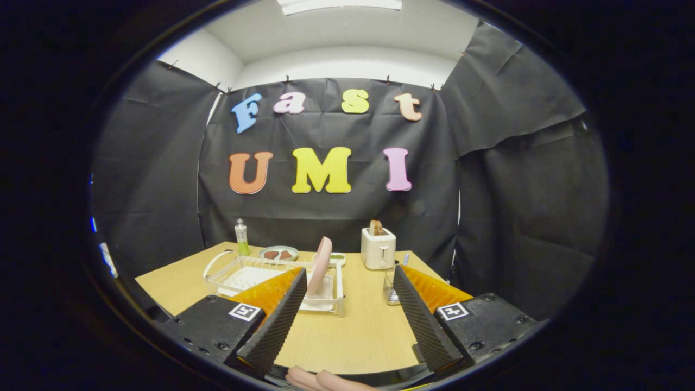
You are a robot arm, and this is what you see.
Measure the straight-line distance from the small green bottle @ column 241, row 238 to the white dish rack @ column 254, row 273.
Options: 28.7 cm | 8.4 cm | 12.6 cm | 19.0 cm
28.7 cm
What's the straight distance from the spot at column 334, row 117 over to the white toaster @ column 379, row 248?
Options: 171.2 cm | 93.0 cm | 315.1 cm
93.0 cm
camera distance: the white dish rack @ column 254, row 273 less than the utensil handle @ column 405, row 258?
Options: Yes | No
Yes
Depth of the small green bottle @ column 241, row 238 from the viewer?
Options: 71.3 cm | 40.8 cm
71.3 cm
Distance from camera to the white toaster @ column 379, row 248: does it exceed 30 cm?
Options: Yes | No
Yes
